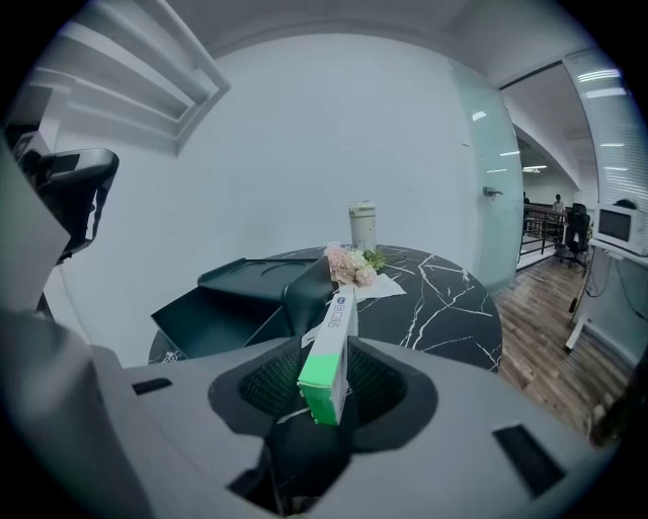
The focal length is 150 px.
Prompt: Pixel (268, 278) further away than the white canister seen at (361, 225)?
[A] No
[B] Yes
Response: [A]

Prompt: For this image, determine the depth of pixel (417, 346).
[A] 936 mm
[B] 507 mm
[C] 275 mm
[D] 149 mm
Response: [D]

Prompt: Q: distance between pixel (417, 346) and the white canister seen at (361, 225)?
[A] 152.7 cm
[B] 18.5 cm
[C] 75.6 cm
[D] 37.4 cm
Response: [D]

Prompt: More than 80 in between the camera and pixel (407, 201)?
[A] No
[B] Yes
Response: [A]

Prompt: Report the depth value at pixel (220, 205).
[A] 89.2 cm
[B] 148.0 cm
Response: [A]

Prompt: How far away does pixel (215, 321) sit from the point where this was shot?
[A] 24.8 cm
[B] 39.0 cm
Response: [A]

